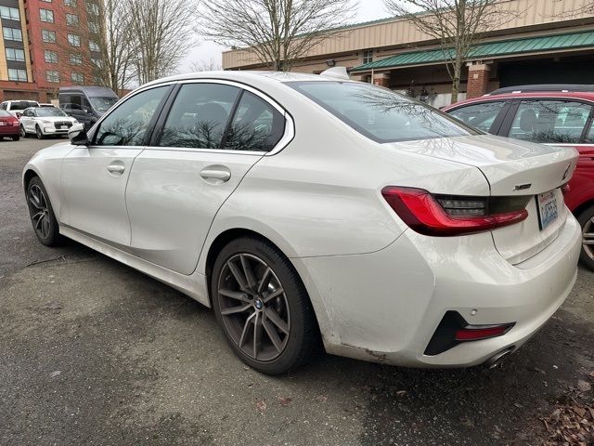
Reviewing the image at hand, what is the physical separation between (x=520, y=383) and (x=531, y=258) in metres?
0.84

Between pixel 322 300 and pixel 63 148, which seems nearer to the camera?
pixel 322 300

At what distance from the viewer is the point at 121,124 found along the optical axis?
3.55 metres

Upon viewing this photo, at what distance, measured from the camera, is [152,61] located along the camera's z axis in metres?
25.0

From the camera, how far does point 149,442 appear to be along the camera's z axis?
2.03 metres

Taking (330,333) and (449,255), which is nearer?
(449,255)

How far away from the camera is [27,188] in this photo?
471 cm

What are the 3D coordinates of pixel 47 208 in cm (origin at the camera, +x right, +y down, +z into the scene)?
(-237, -14, 433)

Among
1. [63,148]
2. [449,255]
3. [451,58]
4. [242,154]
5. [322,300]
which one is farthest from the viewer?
[451,58]

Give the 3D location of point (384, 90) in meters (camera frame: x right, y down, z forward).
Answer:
(0.60, -0.91, 3.13)

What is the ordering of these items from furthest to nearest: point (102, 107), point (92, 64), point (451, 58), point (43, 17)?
point (43, 17), point (92, 64), point (102, 107), point (451, 58)

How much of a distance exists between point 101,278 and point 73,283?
8.4 inches

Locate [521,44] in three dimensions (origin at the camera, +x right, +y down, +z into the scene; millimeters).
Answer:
(6802, -5422, 13797)

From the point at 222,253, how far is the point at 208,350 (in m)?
0.65

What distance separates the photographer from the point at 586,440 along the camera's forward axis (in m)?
2.03

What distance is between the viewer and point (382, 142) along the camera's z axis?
213cm

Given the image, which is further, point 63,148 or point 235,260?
point 63,148

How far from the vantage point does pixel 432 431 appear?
209 centimetres

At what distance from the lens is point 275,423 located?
2146mm

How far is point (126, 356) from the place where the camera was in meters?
2.69

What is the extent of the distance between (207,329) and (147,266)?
0.63m

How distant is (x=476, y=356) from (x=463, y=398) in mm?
590

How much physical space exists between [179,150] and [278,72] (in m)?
0.81
